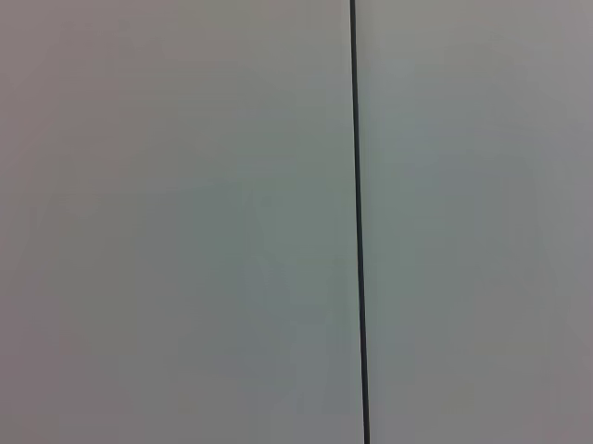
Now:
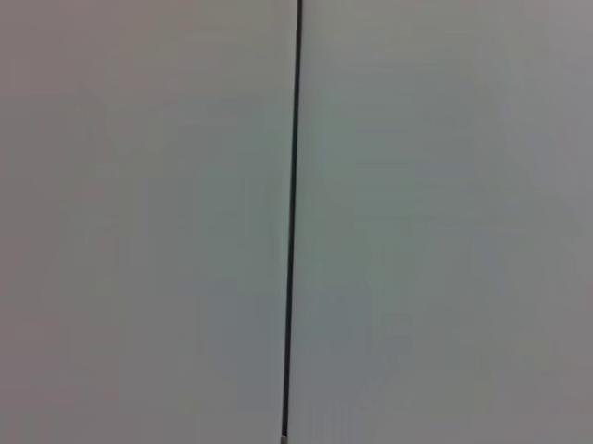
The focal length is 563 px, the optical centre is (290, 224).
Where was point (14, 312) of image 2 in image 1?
[111, 381]
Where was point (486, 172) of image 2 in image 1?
[536, 234]
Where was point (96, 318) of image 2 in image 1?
[184, 384]
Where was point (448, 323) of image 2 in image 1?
[512, 378]
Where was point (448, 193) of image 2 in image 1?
[502, 255]
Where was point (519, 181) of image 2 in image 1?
[568, 241]
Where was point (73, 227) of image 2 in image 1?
[161, 301]
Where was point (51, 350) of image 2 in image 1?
[144, 415]
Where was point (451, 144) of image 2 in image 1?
[500, 210]
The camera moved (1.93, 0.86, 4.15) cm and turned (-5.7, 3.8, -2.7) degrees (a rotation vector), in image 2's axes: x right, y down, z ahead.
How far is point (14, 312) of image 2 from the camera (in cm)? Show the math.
Match in image 1: (111, 381)
Lens distortion: small
Without the rotation = (111, 381) rotated by (5.7, -3.8, 2.7) degrees = (67, 316)
Disparity in x = 67 - 14 = 53 px
Pixels from centre = 67 - 290 = -223 px
Depth = (focal length * move right - pixels from centre * move ahead) / disparity = (563 * 1.93 - (-223) * 4.15) / 53 = (1086.59 - (-925.45)) / 53 = 2012.04 / 53 = 38.0 cm
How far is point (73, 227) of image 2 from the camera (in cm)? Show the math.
Match in image 1: (161, 301)
Lens distortion: small
Without the rotation = (161, 301) rotated by (5.7, -3.8, 2.7) degrees = (120, 238)
Disparity in x = 120 - 73 = 47 px
Pixels from centre = 120 - 290 = -170 px
Depth = (focal length * move right - pixels from centre * move ahead) / disparity = (563 * 1.93 - (-170) * 4.15) / 47 = (1086.59 - (-705.5)) / 47 = 1792.09 / 47 = 38.1 cm
